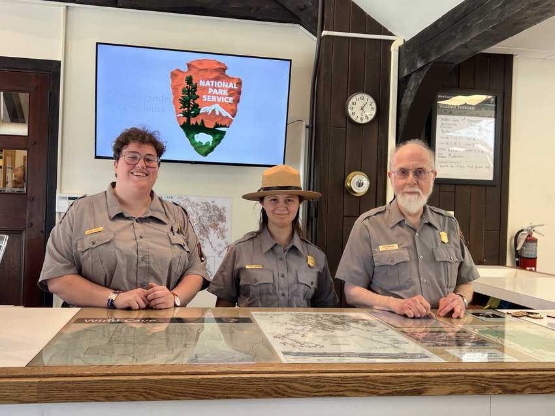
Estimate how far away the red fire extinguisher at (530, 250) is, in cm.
382.8
